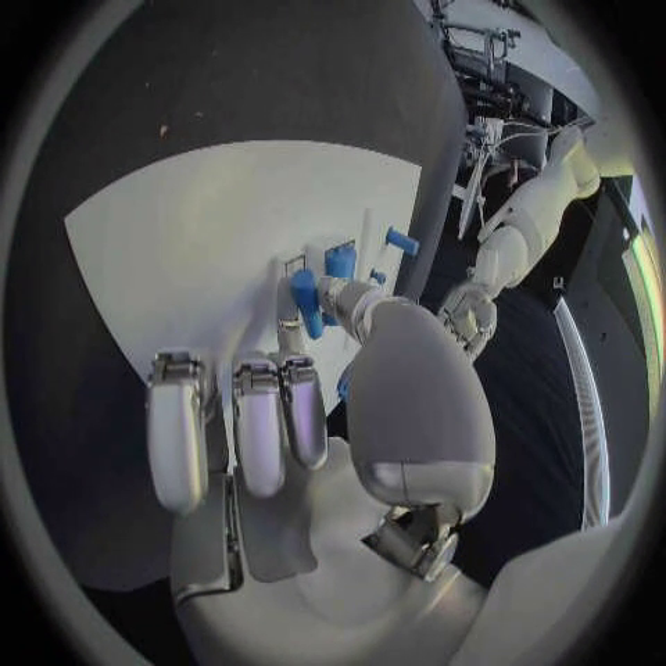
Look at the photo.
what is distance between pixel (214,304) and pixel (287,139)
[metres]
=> 0.10 m
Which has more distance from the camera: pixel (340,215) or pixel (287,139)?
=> pixel (340,215)
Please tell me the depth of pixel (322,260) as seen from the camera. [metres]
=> 0.15 m
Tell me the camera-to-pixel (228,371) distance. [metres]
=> 0.14 m
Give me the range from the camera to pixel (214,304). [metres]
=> 0.11 m
